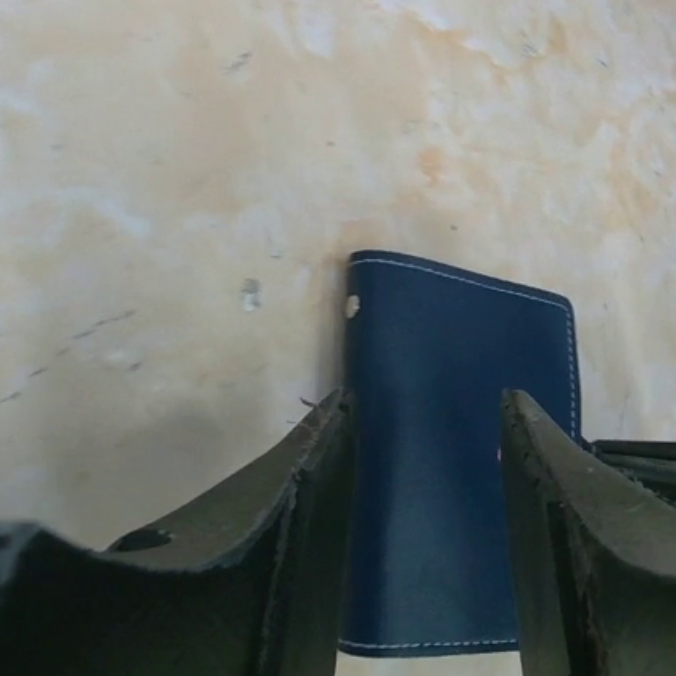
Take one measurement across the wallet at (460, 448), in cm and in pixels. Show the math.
Actual size ≈ 10.6 cm
Opposite edges: (458, 652), (462, 270)
Apparent size = √((462 - 458)² + (652 - 270)²) = 382 px
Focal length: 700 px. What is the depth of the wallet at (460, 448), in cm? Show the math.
Depth = focal length · actual size / apparent size = 700 · 10.6 / 382 = 19.4 cm
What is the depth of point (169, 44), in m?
0.176
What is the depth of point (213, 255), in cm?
17.5
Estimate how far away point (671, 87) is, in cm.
37.5
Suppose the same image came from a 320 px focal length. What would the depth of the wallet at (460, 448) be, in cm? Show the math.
Depth = focal length · actual size / apparent size = 320 · 10.6 / 382 = 8.9 cm
